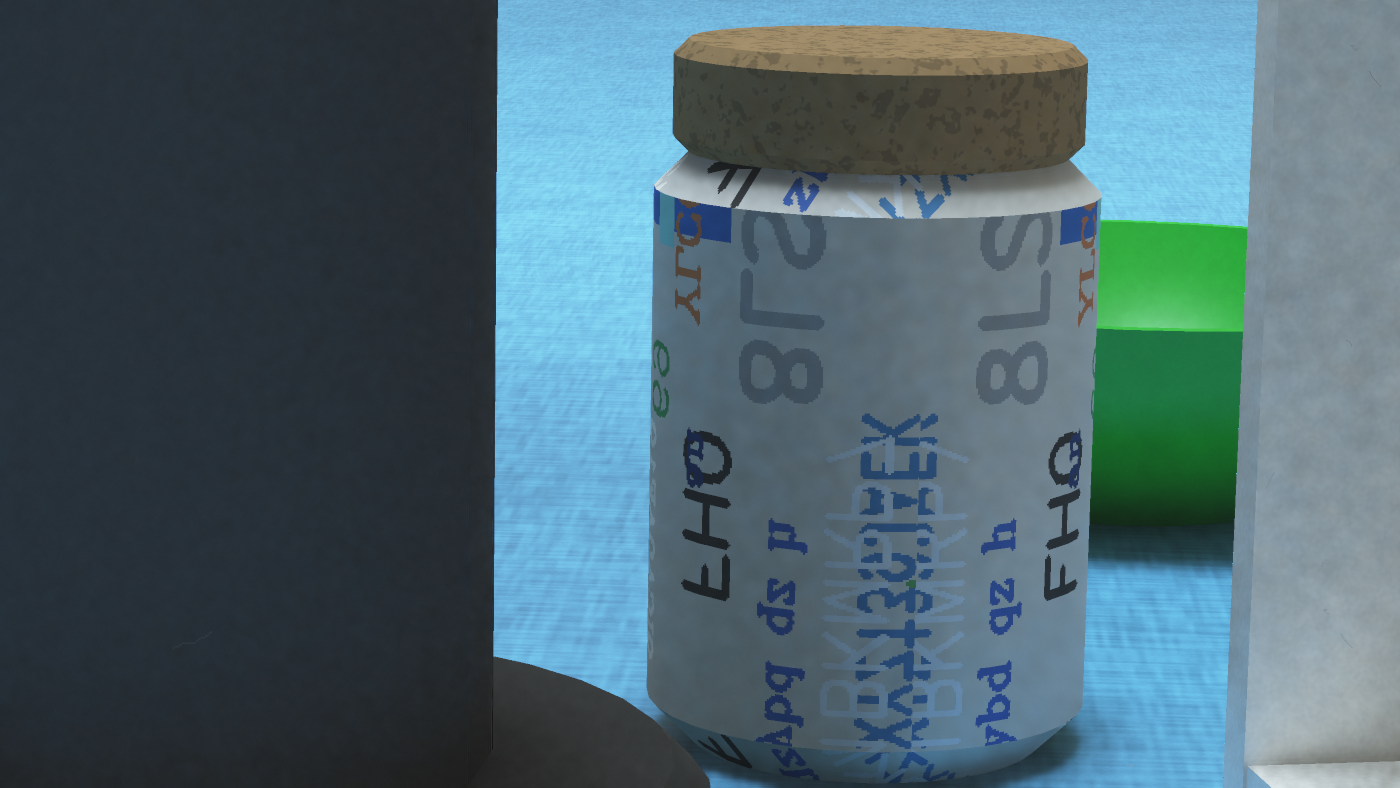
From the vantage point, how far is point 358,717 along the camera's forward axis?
338 mm

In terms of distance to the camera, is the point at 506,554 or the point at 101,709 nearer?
the point at 101,709

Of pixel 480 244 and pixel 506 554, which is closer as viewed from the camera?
pixel 480 244

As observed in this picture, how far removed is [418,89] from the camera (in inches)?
13.15

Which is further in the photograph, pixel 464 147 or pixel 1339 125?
pixel 1339 125

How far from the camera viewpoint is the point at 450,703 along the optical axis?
349 millimetres

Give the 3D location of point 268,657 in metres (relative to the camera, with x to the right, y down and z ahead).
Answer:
(-0.040, 0.024, 0.333)

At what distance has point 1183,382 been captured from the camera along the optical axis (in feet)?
1.969

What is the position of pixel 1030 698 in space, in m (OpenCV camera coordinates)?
(0.044, 0.040, 0.480)

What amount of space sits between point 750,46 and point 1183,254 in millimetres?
266

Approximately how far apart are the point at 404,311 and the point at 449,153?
0.016 meters

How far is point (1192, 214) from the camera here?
1.059m

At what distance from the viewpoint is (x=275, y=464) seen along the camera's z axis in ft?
1.081

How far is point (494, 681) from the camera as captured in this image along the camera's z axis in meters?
0.393

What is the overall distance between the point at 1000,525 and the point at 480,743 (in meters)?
0.129

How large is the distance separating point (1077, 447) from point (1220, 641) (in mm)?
88

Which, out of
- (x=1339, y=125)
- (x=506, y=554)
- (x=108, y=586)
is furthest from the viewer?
(x=506, y=554)

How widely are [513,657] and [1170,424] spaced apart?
0.130 metres

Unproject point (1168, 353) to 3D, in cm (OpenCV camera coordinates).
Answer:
(7.7, -0.7, 59.7)

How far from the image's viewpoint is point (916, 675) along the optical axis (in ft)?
1.545

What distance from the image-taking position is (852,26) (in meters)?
0.509

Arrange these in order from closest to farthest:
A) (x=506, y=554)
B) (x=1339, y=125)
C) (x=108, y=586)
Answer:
(x=108, y=586), (x=1339, y=125), (x=506, y=554)

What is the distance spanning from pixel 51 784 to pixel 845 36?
197 millimetres
